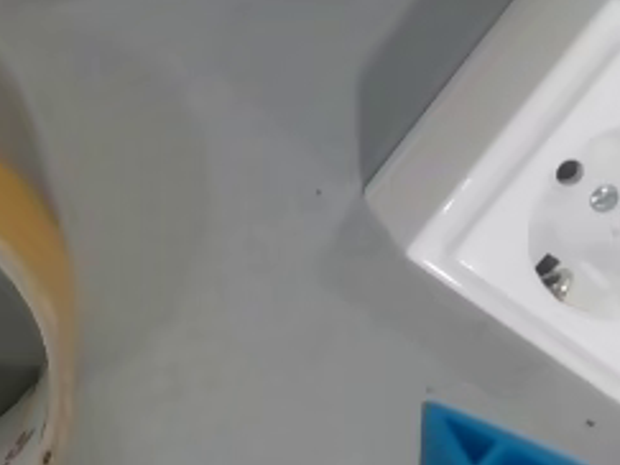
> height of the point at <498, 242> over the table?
It's 51 millimeters up.
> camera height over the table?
It's 340 millimeters up.
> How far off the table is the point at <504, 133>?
Its height is 46 millimeters.
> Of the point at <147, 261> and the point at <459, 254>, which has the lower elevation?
The point at <147, 261> is lower.
